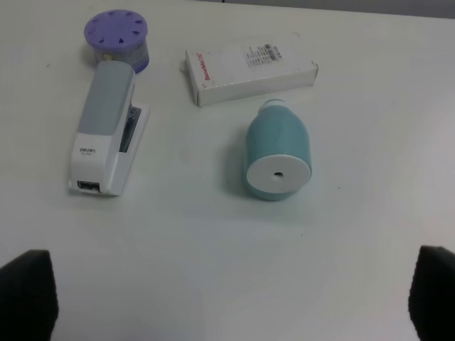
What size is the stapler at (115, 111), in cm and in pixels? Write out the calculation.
True size ≈ 13.5 cm
Edges: (89, 192), (130, 67)
Size in the image = √((130 − 89)² + (192 − 67)²) = 132 px
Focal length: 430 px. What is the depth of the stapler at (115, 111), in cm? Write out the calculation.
Distance = focal length × true size ÷ size in the image = 430 × 13.5 ÷ 132 = 44.0 cm
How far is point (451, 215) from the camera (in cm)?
42.7
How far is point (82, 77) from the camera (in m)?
0.552
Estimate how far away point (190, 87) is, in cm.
53.9
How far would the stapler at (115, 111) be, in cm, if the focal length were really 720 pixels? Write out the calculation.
Distance = focal length × true size ÷ size in the image = 720 × 13.5 ÷ 132 = 73.6 cm
